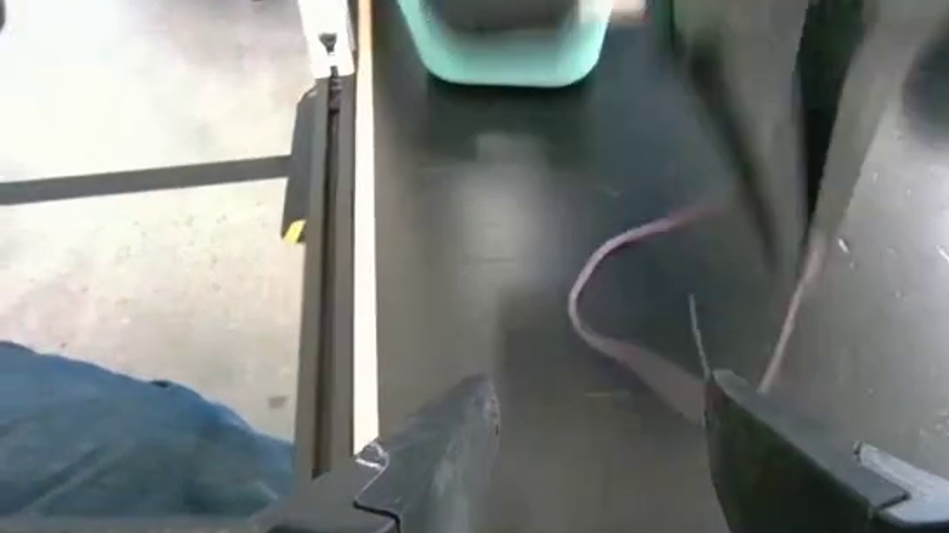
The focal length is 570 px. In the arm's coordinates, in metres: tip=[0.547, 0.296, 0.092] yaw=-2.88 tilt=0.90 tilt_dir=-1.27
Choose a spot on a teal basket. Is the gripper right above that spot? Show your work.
Teal basket: pixel (544, 58)
Where the gripper would land: (604, 504)
Gap right in the image: about -0.020 m
Gap up in the image: about 0.190 m
Image right, in the arm's axes = (cos(yaw), sin(yaw)) = (cos(-2.88), sin(-2.88)) = (-0.966, -0.259)
Image up, in the arm's axes = (-sin(yaw), cos(yaw)) = (0.259, -0.966)
Move = gap right * image right + gap up * image up = -0.020 * (-0.966, -0.259) + 0.190 * (0.259, -0.966) = (0.069, -0.178) m
New position = tip + move = (0.547, 0.296) + (0.069, -0.178) = (0.616, 0.118) m
Distance to move = sqrt(0.069^2 + (-0.178)^2) = 0.191 m
Lined up (within 0.02 m)? 0.191 >= 0.02, so no
